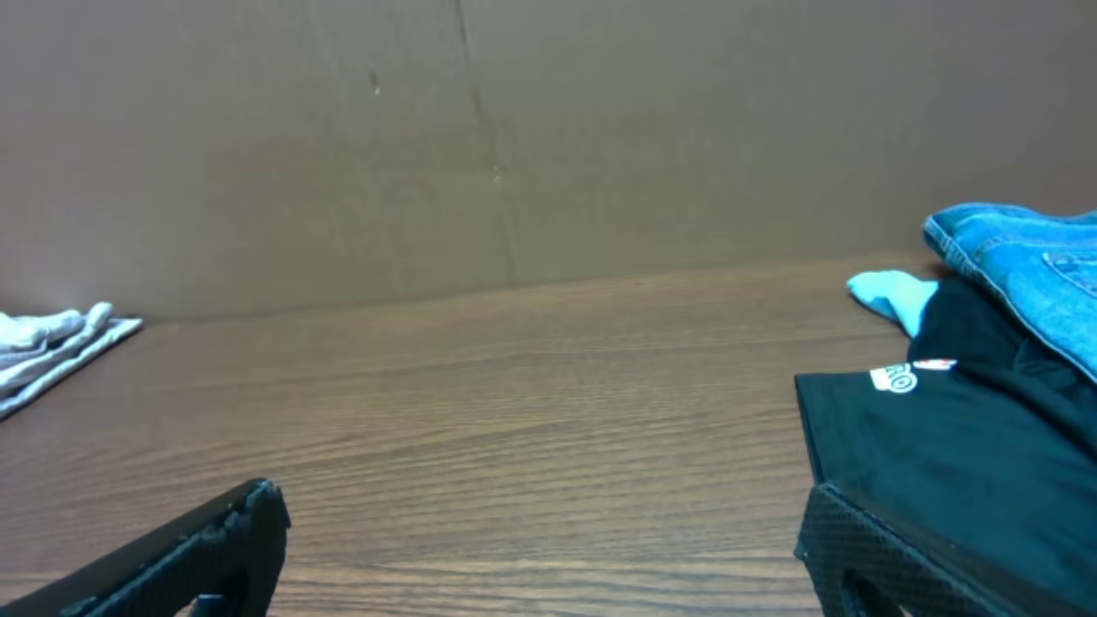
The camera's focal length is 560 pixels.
If the goal is to get the garment at pixel (1022, 251) farther from the photo's vertical midline, should I tap its right or left side?
Left
To centre the light blue cloth at pixel (897, 293) by trimming the frame, which side should I trim, left or right?
Left
